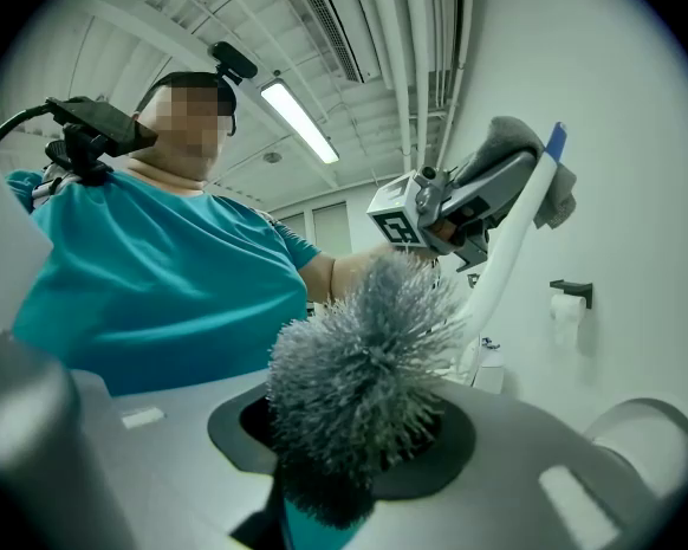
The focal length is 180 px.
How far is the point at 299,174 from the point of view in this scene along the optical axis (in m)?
2.577

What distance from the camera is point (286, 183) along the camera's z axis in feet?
9.159

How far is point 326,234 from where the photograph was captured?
3306mm

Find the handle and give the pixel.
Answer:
(510, 256)

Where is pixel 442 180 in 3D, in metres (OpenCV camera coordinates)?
(0.122, -0.117, 0.188)

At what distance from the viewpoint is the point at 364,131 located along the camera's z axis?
1.841m

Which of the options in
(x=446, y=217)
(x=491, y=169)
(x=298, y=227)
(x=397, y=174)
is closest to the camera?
(x=491, y=169)

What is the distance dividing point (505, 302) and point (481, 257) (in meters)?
1.293

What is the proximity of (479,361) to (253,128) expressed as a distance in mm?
2974

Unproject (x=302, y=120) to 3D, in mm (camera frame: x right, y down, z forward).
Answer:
(-373, -1371, 1259)

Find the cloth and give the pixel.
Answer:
(527, 142)

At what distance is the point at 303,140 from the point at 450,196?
2.133m

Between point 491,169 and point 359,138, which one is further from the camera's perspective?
point 359,138

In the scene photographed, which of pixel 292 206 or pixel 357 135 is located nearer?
pixel 357 135

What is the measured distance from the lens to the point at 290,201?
3.308 m

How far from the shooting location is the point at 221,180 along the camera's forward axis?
92.26 inches

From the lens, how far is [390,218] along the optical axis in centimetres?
21.0

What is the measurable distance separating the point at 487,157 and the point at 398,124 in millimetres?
2402

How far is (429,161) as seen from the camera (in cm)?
225.8
